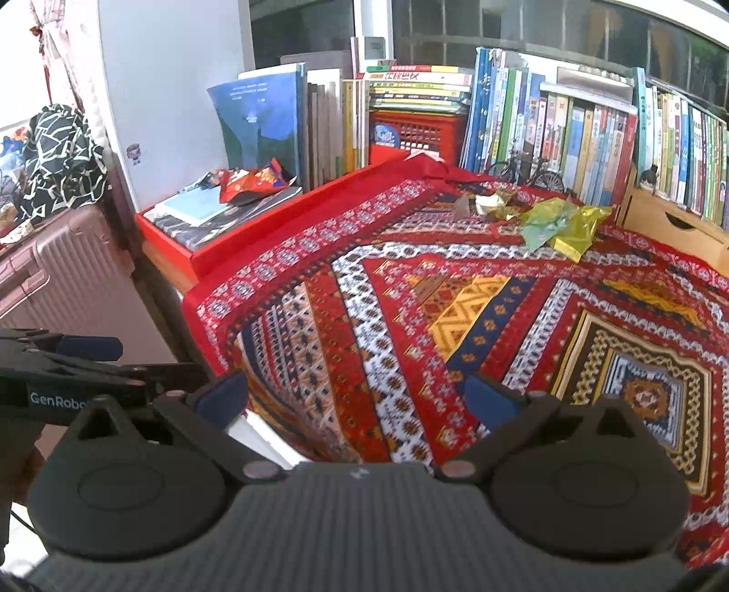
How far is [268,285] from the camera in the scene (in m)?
0.398

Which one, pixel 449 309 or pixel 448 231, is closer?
pixel 449 309

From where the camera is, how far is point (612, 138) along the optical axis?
0.462m

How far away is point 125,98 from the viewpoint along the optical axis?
0.417 m

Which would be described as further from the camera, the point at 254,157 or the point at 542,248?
the point at 254,157

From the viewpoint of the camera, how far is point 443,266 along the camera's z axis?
1.374ft

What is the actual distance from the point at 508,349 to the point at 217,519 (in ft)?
1.054

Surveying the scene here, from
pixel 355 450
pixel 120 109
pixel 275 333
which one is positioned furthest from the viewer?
pixel 120 109

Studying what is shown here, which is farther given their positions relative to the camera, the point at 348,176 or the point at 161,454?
the point at 348,176

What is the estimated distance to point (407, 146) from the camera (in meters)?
0.706

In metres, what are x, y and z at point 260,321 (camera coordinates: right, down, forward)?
(-0.111, 0.035, 0.360)

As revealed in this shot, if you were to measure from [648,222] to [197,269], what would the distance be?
0.764 m

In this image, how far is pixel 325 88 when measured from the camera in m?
0.579

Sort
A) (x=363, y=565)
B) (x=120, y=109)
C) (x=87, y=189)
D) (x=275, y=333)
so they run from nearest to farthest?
(x=363, y=565) < (x=275, y=333) < (x=120, y=109) < (x=87, y=189)

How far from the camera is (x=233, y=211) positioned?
0.491 m

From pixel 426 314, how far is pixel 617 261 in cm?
35.5

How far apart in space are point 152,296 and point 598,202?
0.981m

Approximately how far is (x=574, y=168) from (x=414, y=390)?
57.9 centimetres

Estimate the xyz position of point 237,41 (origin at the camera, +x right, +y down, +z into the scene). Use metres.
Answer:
(-0.257, -0.516, 0.524)

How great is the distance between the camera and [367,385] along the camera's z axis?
29.5 cm

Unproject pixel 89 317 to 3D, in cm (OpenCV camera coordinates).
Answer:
(-51.2, 5.1, 48.1)

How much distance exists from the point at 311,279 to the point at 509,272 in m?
0.251

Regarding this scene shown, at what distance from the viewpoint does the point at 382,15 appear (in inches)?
29.18
